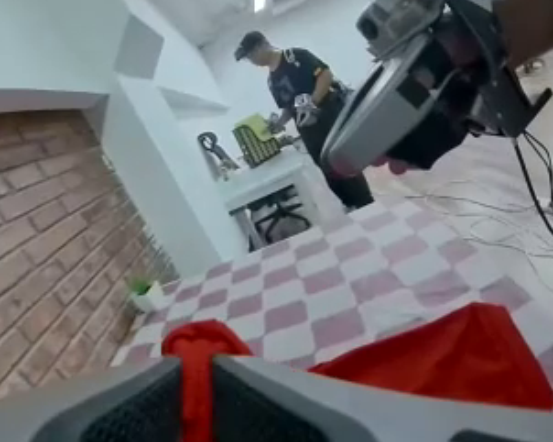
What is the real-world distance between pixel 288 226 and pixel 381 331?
2.369 m

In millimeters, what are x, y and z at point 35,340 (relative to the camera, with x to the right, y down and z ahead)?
(-455, 244, 377)

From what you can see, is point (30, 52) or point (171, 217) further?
point (171, 217)

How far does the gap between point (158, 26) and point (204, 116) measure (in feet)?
7.139

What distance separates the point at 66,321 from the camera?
0.470 meters

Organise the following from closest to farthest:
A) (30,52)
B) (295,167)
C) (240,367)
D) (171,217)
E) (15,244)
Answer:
1. (240,367)
2. (15,244)
3. (30,52)
4. (171,217)
5. (295,167)

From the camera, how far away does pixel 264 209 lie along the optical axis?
2.834 meters

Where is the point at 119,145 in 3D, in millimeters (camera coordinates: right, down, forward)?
(-557, -284, 874)

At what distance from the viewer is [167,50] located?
80.65 inches

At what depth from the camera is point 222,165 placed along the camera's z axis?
2269mm

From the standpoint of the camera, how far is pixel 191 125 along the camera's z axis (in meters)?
2.354

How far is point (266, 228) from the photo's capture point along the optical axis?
2.831 meters

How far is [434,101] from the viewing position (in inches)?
6.50

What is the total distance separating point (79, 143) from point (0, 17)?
0.461 metres

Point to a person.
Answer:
(297, 87)

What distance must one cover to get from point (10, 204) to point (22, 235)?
80 millimetres

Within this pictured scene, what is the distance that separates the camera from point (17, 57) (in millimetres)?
404
